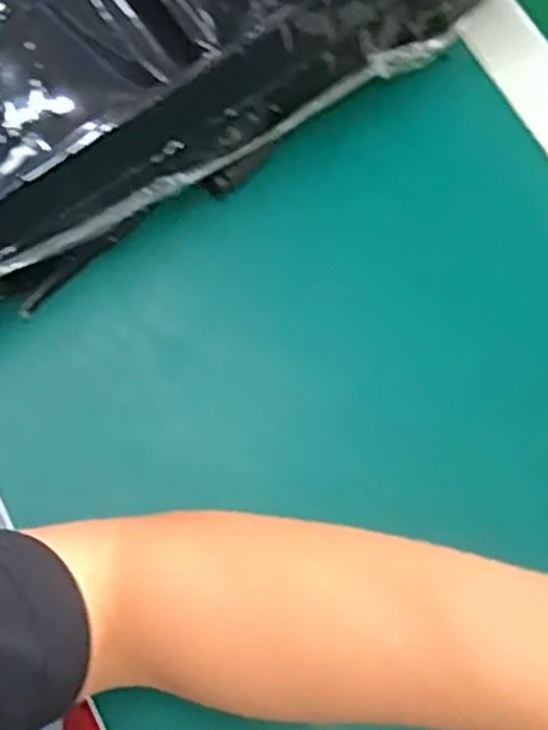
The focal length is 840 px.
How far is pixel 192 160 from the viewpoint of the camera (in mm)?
442

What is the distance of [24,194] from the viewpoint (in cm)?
39.6

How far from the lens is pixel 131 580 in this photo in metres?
0.294

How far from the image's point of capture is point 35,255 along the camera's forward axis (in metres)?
0.424

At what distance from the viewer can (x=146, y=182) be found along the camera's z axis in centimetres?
43.5

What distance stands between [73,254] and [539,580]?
28.7 centimetres

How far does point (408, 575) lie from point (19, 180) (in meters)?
0.257

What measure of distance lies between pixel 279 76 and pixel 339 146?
0.056 metres

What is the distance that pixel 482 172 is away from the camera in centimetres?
47.6

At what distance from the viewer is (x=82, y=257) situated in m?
0.443

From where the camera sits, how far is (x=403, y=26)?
1.535ft

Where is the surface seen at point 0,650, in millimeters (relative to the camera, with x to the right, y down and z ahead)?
(-87, 91, 259)

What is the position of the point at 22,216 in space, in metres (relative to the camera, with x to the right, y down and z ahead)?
(-0.120, -0.070, 0.403)

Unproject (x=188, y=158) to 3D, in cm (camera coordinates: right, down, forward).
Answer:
(-4.4, -10.4, 44.0)

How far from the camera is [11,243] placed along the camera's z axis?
0.411 metres
